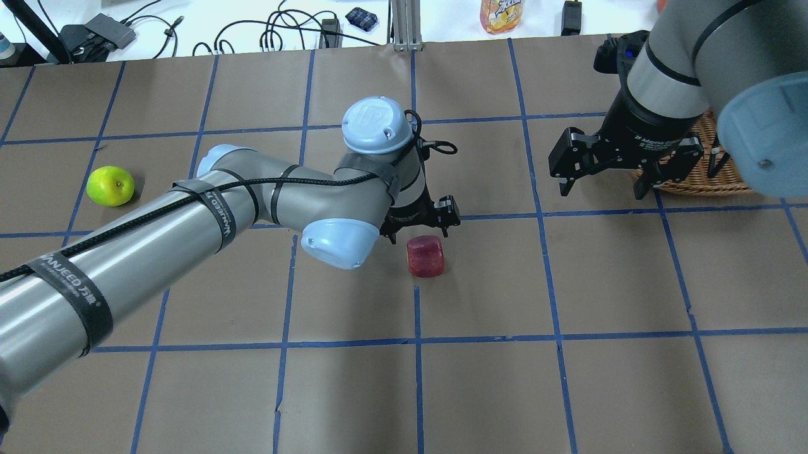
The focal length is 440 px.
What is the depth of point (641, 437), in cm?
70.4
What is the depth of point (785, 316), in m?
0.769
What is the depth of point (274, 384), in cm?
76.8
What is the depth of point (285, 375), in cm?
77.2
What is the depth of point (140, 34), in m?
1.257
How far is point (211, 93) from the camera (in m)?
1.049
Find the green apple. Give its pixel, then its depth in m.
(110, 186), 0.874 m
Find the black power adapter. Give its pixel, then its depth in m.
(571, 11), 1.174 m
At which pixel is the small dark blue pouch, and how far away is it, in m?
(365, 20), 1.202 m
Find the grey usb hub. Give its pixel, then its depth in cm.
(115, 31), 122.6 cm
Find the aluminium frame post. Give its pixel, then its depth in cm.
(405, 14), 97.2 cm
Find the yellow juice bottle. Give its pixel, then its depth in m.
(497, 16), 1.139 m
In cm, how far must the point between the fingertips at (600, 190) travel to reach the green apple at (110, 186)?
89.1
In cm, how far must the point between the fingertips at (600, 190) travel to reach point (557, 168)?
9.2
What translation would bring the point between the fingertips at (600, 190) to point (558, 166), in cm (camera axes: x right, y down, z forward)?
-7.3, -2.2, -5.5
